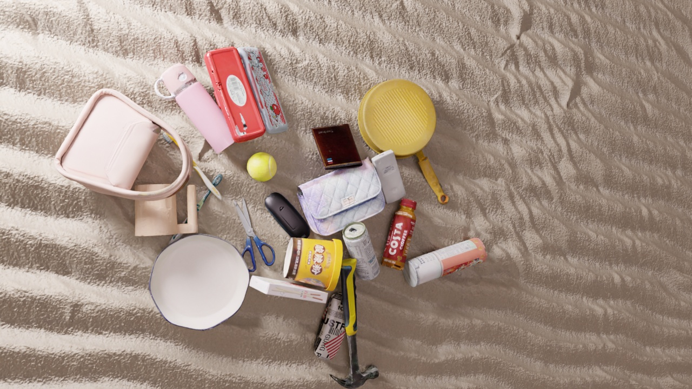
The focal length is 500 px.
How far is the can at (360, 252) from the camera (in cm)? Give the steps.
Edges: (351, 223), (372, 279)
True size across the view ~ 14.2 cm
Apparent size = sqrt((372 - 351)**2 + (279 - 223)**2) = 60 px
Distance from the camera = focal length * true size / apparent size = 500 * 14.2 / 60 = 118.3 cm
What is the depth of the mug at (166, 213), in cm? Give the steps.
Edges: (134, 210), (197, 210)
True size across the view ~ 12.9 cm
Apparent size = 197 - 134 = 63 px
Distance from the camera = focal length * true size / apparent size = 500 * 12.9 / 63 = 102.4 cm
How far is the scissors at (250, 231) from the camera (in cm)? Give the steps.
Edges: (236, 202), (267, 265)
True size across the view ~ 16.1 cm
Apparent size = sqrt((267 - 236)**2 + (265 - 202)**2) = 70 px
Distance from the camera = focal length * true size / apparent size = 500 * 16.1 / 70 = 115.0 cm
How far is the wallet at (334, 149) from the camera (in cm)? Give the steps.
Edges: (329, 125), (344, 168)
True size across the view ~ 10.5 cm
Apparent size = sqrt((344 - 329)**2 + (168 - 125)**2) = 46 px
Distance from the camera = focal length * true size / apparent size = 500 * 10.5 / 46 = 114.1 cm
